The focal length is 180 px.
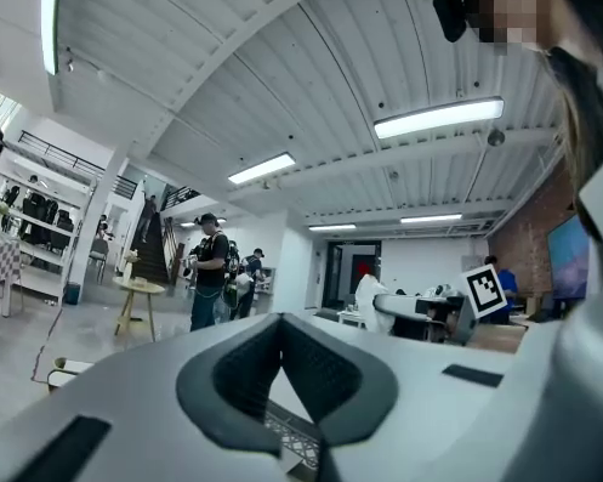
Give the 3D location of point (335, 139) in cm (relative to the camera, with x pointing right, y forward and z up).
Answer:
(45.8, 212.8, 128.7)

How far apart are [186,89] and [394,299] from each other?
2.240m

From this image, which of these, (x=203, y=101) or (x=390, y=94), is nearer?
(x=390, y=94)

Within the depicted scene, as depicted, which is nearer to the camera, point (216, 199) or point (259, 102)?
point (259, 102)

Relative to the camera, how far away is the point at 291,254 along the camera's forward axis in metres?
4.526

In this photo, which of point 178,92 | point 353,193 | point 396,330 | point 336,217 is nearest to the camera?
point 396,330

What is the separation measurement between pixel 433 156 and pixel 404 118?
99.7 cm

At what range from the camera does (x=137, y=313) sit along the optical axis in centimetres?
214.5

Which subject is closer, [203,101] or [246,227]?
[203,101]

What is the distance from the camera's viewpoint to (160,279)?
4.027 metres

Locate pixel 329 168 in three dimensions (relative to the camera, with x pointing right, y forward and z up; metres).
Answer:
(0.433, 2.609, 1.080)

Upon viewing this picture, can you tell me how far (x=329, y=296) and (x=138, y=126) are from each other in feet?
18.390

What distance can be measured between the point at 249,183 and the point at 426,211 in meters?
3.725

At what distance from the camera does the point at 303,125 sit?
194.8 centimetres

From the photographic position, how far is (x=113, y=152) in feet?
6.106

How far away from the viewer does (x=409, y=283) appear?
4.455 m

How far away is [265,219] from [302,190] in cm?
151.3

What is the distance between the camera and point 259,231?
461.7 cm

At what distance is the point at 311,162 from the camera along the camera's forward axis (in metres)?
2.637

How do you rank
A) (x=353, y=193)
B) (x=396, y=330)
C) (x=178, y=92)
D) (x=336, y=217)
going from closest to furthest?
(x=396, y=330)
(x=178, y=92)
(x=353, y=193)
(x=336, y=217)

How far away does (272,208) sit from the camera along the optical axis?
455.9cm

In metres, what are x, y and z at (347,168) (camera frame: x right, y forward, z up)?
(0.668, 2.457, 1.018)

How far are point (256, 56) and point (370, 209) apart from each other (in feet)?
11.904
